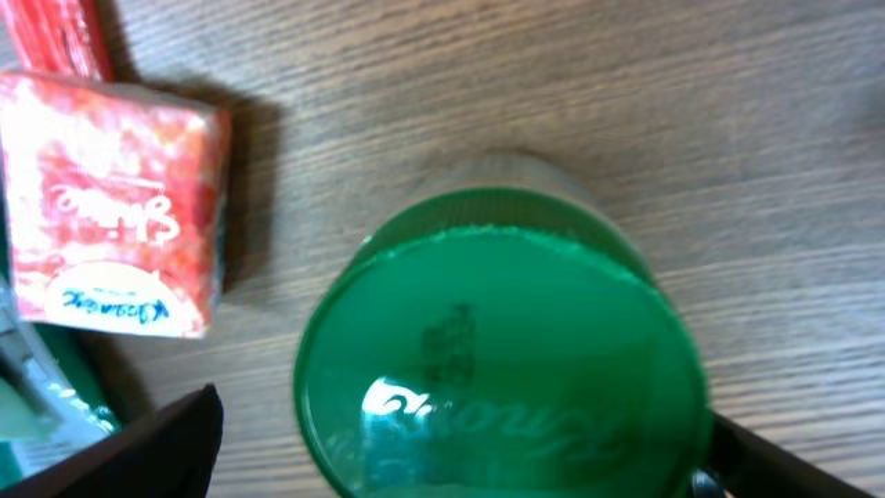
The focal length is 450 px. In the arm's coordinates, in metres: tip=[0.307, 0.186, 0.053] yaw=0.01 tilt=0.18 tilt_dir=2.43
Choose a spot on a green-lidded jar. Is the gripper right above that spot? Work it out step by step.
Green-lidded jar: at (499, 374)
Going straight down, the gripper lands at: (463, 291)
Offset right in the image ≈ 0.013 m
Offset up in the image ≈ 0.022 m, after correcting for the viewing angle (in raw pixels, the point is below the landing spot)
Image right, in the arm's axes = (cos(yaw), sin(yaw)) = (cos(0.01), sin(0.01)) = (1.000, 0.010)
Image up, in the arm's axes = (-sin(yaw), cos(yaw)) = (-0.010, 1.000)
Move = offset right × image right + offset up × image up = 0.013 × (1.000, 0.010) + 0.022 × (-0.010, 1.000) = (0.013, 0.022) m
Goal = tip + move = (0.307, 0.186) + (0.013, 0.022) = (0.320, 0.208) m
Length of the move = √(0.013² + 0.022²) = 0.026 m
Lined up (within 0.02 m)? 0.026 ≥ 0.02, so no
